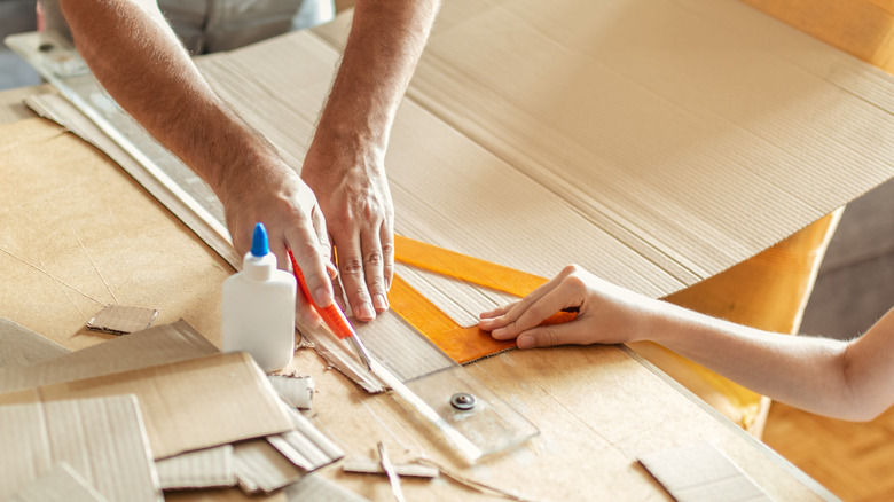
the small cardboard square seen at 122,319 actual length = 7.1 centimeters
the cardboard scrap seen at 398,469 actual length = 8.6 centimeters
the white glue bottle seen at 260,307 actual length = 13.3 centimeters
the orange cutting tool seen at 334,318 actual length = 14.6 centimeters
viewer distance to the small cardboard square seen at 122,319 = 121.1 centimeters
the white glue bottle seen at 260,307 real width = 6.5 centimeters
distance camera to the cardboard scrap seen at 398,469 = 107.0 centimeters
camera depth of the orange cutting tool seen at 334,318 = 121.5 centimeters
